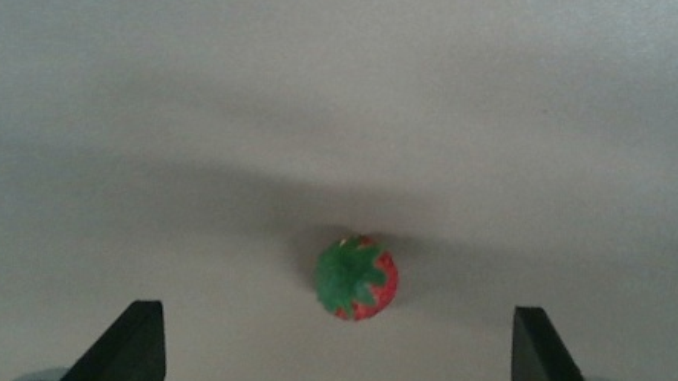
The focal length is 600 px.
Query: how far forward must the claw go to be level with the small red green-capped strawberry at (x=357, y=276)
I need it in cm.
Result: About 4.9 cm along the axis.
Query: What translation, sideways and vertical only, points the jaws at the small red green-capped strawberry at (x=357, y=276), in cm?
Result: Go 0.3 cm to the right and 0.0 cm up.
